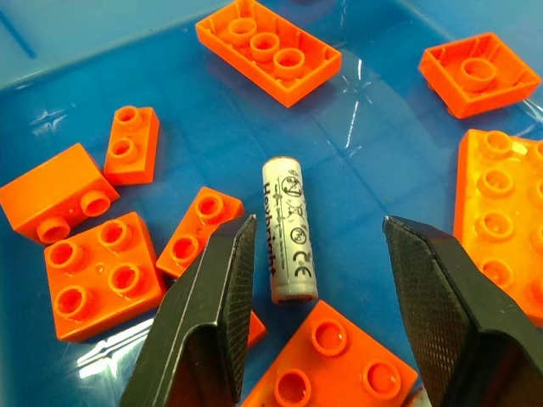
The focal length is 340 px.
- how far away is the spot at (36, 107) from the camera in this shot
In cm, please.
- Roughly 15.7 cm.
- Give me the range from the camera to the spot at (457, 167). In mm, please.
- I'd estimate 136 mm.
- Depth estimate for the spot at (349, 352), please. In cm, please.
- 9.4 cm, roughly.
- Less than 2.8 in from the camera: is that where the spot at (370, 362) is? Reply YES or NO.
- NO
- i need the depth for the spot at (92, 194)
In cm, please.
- Roughly 11.9 cm.
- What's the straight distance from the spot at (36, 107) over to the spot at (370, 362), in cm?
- ~17.7 cm
